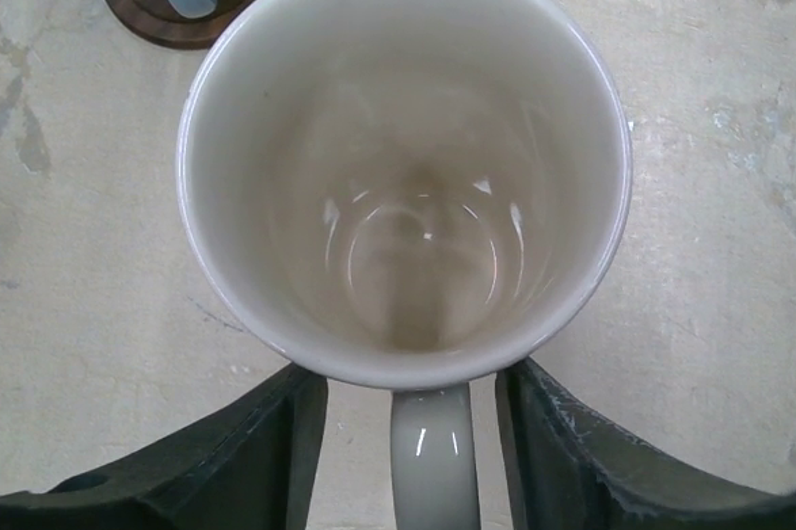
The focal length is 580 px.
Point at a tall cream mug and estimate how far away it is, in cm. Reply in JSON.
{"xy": [404, 149], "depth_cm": 17.0}
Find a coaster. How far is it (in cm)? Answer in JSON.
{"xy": [137, 3], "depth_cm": 27.1}
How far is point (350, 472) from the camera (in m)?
0.244
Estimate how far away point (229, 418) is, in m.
0.101
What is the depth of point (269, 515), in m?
0.105
